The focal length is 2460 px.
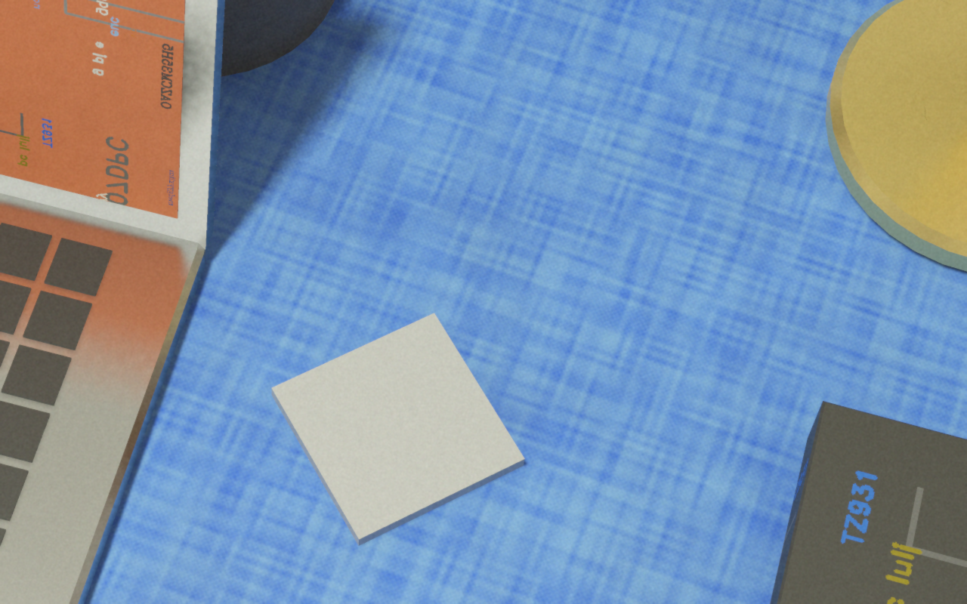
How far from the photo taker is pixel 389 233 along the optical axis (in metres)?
0.766

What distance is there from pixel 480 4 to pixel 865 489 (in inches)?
8.49

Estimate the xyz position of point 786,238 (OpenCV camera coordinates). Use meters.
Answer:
(0.095, -0.020, 0.774)

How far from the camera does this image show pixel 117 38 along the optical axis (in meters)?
0.690

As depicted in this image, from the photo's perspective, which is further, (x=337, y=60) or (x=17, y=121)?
(x=337, y=60)

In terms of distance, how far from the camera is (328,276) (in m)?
0.757

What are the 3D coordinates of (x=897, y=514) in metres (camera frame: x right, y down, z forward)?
(0.118, 0.060, 0.700)

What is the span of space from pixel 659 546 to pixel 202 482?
135mm

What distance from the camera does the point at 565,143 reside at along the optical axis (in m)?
0.786

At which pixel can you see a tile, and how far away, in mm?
(396, 428), 728 mm

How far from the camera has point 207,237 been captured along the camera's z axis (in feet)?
2.445

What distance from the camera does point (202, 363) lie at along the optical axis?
73.9cm

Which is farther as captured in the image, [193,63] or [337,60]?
[337,60]

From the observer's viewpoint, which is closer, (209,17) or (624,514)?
(209,17)

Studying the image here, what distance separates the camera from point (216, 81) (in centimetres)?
69.9

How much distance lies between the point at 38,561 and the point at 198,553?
4.6cm

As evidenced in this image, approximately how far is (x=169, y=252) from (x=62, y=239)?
0.106 ft

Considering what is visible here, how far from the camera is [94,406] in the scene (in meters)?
0.717
